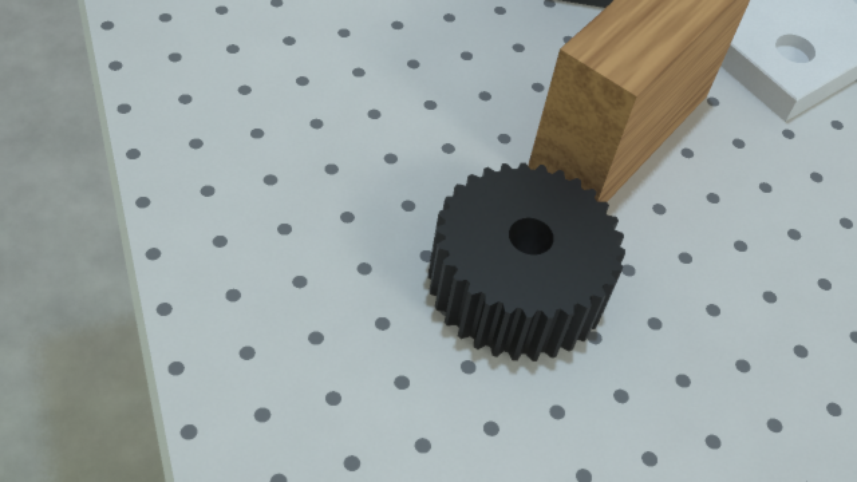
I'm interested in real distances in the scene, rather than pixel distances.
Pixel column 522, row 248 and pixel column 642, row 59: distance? 58 mm
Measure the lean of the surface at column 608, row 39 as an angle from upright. 90°
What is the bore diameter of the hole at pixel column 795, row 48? 13 mm
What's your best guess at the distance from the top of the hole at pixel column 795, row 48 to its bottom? 5 mm
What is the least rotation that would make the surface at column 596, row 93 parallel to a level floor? 90°
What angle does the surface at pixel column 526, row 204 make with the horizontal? 0°
